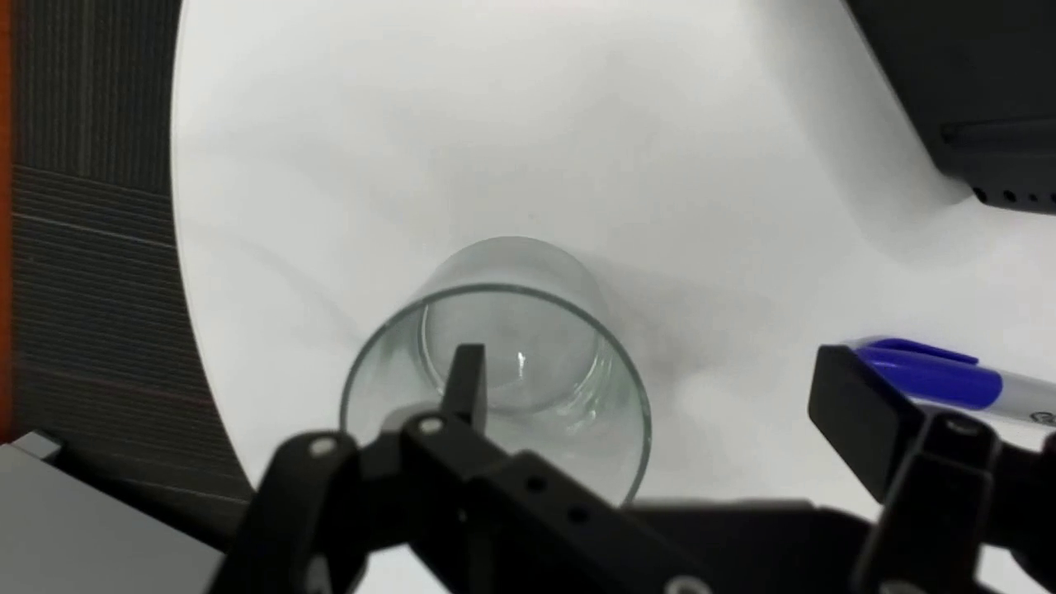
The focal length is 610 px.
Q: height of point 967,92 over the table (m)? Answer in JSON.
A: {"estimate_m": 0.033}
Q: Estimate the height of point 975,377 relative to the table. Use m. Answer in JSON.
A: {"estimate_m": 0.015}
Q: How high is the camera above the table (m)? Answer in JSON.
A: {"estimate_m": 0.231}
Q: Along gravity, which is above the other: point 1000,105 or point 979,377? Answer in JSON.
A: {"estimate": "point 1000,105"}
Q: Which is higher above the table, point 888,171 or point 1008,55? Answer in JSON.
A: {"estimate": "point 1008,55"}
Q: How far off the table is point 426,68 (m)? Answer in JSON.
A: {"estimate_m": 0.000}
